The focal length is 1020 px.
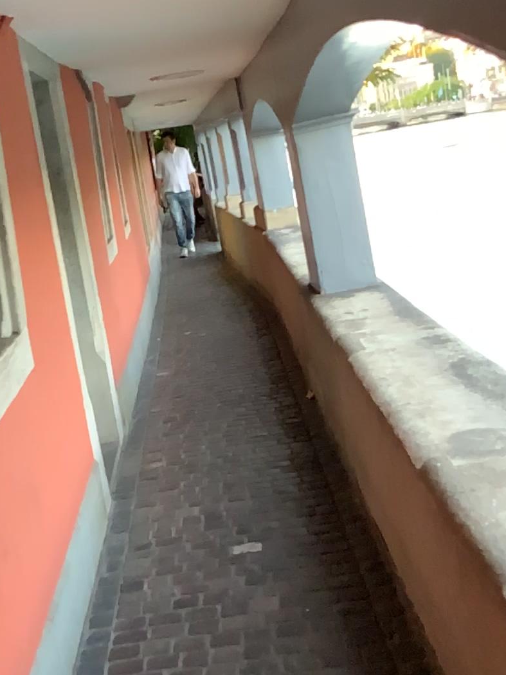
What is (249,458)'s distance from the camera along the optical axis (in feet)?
15.5

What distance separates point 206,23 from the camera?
3929 millimetres

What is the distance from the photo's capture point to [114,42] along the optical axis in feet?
13.9

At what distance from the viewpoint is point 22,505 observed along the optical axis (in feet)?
9.32

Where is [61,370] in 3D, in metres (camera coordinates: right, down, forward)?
(-0.70, 0.12, 3.70)

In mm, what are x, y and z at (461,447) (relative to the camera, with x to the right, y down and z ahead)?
(498, 263, 2487)

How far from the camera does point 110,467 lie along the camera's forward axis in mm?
4803

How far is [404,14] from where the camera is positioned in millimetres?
1969

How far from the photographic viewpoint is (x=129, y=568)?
3.66m

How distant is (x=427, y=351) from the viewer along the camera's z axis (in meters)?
3.47

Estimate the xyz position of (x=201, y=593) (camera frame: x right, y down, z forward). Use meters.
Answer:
(-0.17, 0.83, 3.37)

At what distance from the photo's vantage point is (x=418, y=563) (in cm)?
260
